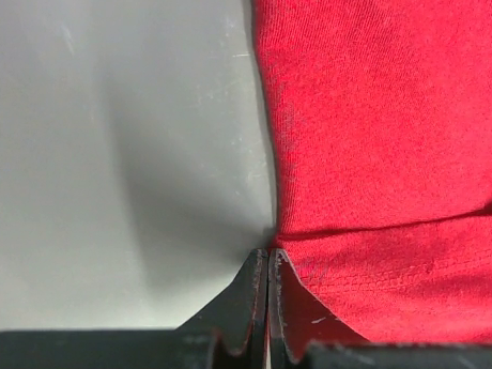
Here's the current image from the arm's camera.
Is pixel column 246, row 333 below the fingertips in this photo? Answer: yes
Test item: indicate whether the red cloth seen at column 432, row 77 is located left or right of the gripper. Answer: right
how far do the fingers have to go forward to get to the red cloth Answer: roughly 40 millimetres
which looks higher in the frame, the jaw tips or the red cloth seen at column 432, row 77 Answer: the red cloth seen at column 432, row 77
